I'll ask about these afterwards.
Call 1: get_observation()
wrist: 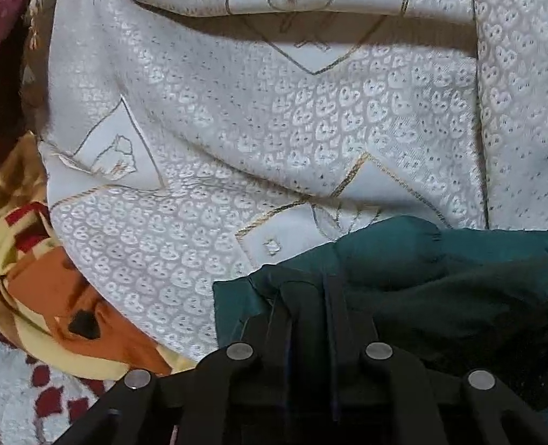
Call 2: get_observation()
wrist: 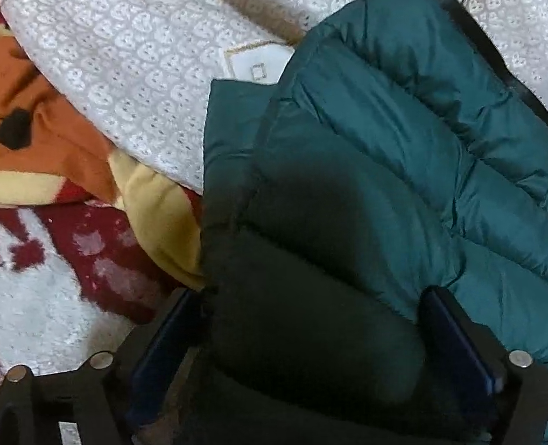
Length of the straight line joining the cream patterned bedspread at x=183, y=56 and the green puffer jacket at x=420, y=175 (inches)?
5.6
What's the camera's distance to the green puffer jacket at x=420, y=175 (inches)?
4.6
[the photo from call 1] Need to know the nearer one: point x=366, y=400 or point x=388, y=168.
point x=366, y=400
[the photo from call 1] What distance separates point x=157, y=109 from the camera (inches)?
8.0
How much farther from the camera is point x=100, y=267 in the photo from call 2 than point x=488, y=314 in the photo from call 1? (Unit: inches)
1.9
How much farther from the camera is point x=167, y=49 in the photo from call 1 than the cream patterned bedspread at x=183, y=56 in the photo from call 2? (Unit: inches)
1.4
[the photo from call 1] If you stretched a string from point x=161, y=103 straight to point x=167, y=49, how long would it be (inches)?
1.7
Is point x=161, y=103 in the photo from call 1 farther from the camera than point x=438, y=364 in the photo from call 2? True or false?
true
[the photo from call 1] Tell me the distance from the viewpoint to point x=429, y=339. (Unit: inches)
4.4
